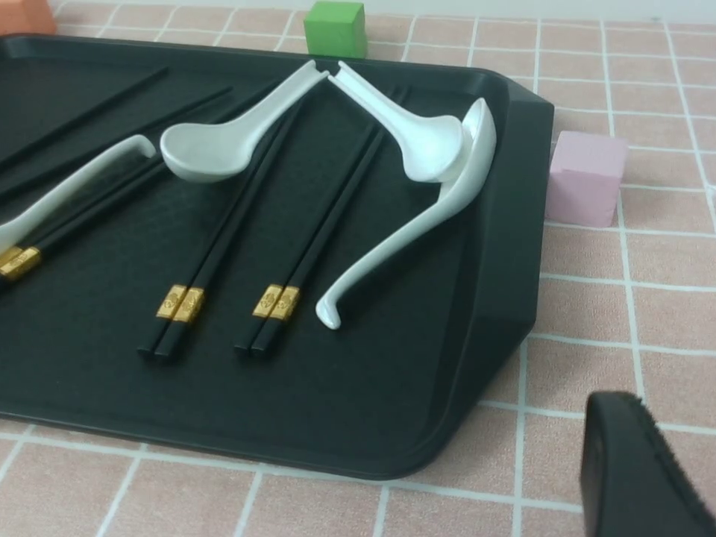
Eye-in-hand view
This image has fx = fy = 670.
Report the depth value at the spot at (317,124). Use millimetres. 445 millimetres
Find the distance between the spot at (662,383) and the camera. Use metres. 0.289 metres
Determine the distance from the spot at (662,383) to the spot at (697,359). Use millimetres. 23 millimetres
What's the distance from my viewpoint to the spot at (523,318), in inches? 10.7 inches
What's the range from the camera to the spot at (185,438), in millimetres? 273 millimetres
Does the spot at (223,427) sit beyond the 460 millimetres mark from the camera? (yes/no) no
